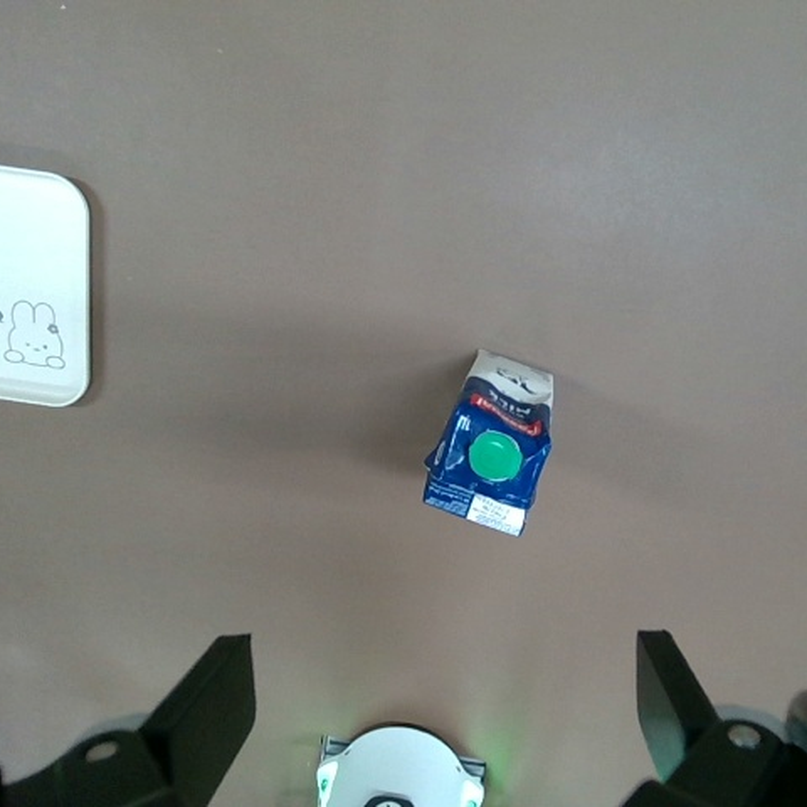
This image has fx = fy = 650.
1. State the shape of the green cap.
The green cap is round.
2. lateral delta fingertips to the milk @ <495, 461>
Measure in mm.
About 18 millimeters to the right, I think.
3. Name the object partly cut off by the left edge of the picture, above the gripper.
A white tray
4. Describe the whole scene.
A small blue and white carton with a green cap sits on a plain brownish-grey surface, with a white tray bearing a bunny drawing partly visible at the left. Two black gripper fingers reach in from the bottom corners, and a rounded white device sits between them at the bottom edge.
